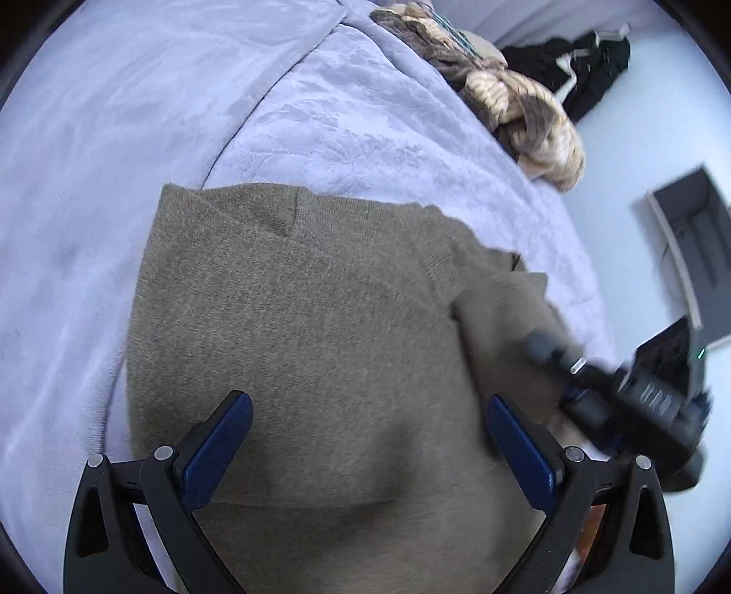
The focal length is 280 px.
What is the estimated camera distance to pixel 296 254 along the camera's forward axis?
0.151 metres

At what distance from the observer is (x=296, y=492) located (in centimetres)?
12.1

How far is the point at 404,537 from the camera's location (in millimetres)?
142

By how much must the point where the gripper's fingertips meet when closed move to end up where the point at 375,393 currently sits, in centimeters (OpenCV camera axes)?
(0.5, 1.3, 3.0)

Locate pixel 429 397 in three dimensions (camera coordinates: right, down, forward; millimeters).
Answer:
(41, 57, 181)

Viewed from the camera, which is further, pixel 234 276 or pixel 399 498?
pixel 399 498

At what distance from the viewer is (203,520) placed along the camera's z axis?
9.4cm

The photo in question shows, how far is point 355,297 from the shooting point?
0.166 metres

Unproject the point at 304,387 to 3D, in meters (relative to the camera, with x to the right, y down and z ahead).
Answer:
(-0.032, 0.038, 0.138)

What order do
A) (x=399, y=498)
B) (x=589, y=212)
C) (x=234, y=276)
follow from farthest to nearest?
(x=589, y=212), (x=399, y=498), (x=234, y=276)

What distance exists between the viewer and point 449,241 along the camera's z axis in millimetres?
218

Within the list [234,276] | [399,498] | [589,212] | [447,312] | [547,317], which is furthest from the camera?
[589,212]

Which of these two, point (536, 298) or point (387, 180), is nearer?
point (536, 298)

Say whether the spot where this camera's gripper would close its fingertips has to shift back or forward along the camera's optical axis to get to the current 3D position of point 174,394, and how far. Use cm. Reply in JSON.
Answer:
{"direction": "back", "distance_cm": 2.9}

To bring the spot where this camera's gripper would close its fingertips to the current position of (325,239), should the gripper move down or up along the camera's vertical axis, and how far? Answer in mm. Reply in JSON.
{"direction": "up", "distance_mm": 79}

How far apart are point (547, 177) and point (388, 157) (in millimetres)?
546

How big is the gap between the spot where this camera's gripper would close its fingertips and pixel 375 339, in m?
0.042

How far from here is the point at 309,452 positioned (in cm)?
13.1

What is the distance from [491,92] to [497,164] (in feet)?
0.723

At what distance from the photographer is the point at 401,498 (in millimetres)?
152

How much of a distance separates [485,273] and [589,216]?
136.3 centimetres

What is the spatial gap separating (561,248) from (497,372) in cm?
29.8

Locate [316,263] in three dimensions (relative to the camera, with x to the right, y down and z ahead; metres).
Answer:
(-0.028, -0.027, 0.156)

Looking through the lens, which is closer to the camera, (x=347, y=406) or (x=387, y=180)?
(x=347, y=406)

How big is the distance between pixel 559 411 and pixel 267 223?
24.1 centimetres

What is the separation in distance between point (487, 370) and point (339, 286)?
0.414 ft

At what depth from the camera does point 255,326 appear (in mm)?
131
